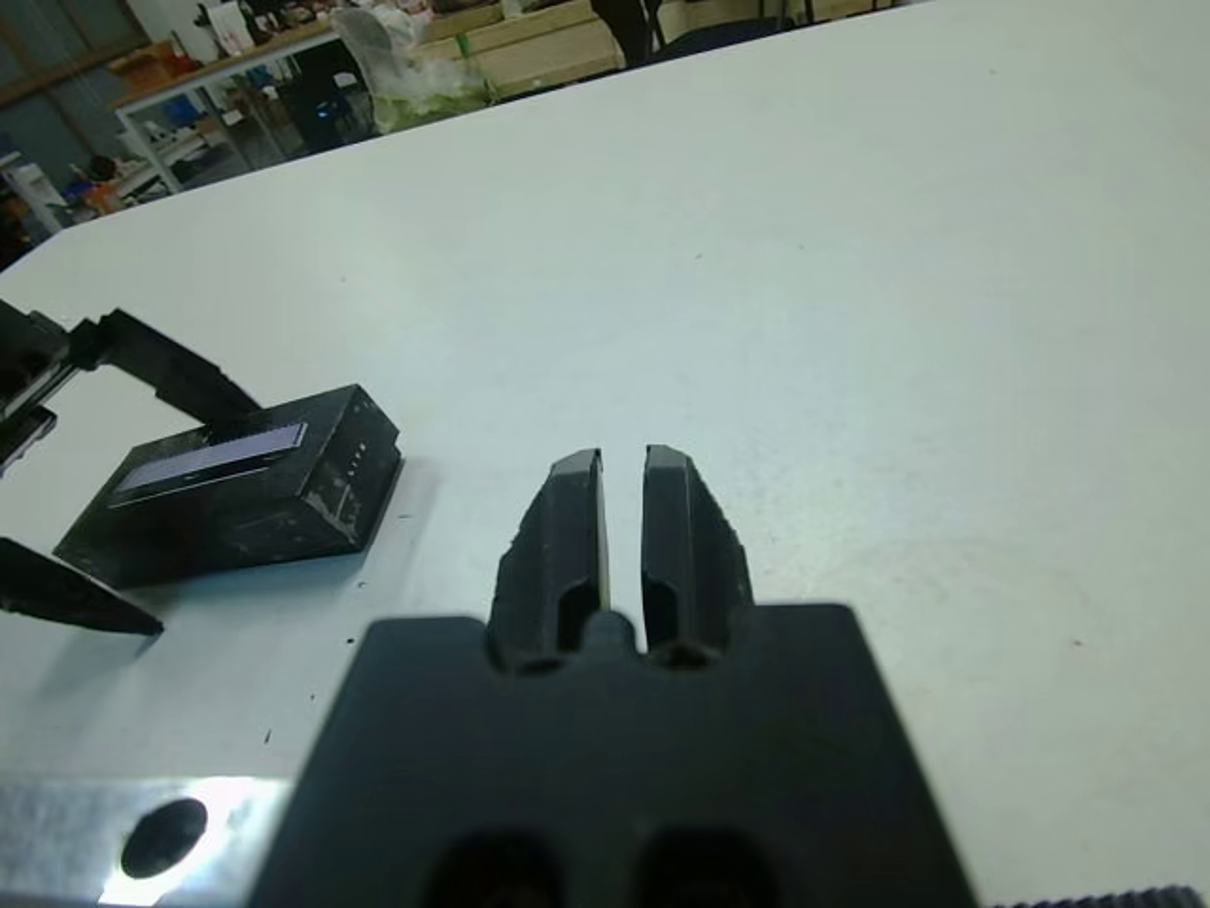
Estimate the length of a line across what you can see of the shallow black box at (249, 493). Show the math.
Real size: about 12.3 cm
Endpoints: (62, 539), (400, 457)
Size in pixels = sqrt((400 - 62)^2 + (539 - 457)^2) = 348 px
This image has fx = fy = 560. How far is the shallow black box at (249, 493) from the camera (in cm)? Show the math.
Distance from the camera = focal length * real size / size in pixels = 560 * 12.3 / 348 = 19.8 cm
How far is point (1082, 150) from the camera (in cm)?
27.0
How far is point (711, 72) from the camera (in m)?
0.49
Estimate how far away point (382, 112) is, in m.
2.27
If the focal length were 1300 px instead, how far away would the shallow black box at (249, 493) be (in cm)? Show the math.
Distance from the camera = focal length * real size / size in pixels = 1300 * 12.3 / 348 = 45.9 cm
